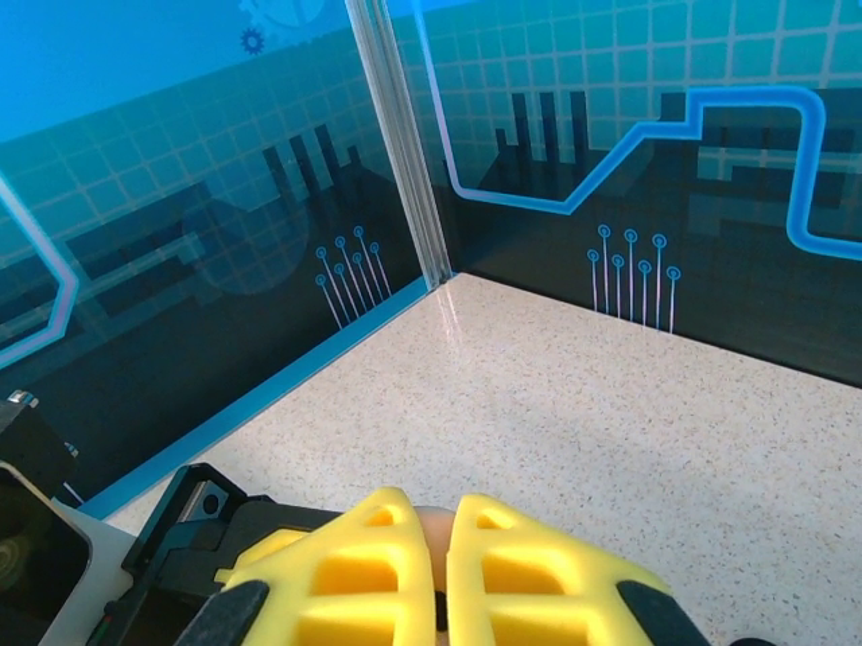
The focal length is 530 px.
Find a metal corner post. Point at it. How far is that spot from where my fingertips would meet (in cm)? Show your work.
Where the fingertips would meet: at (440, 524), depth ≈ 9.3 cm
Metal corner post: at (387, 90), depth ≈ 79.1 cm
Ahead = object depth - fingertip depth = 79.1 - 9.3 = 69.8 cm
Right of the fingertips ≈ -7.0 cm
Down from the fingertips ≈ -39.3 cm
Total distance = sqrt(ahead^2 + right^2 + down^2) = sqrt(69.8^2 + (-7.0)^2 + (-39.3)^2) = 80.4 cm
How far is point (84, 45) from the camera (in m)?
0.556
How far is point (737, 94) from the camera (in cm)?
48.2
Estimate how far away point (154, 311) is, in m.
0.679
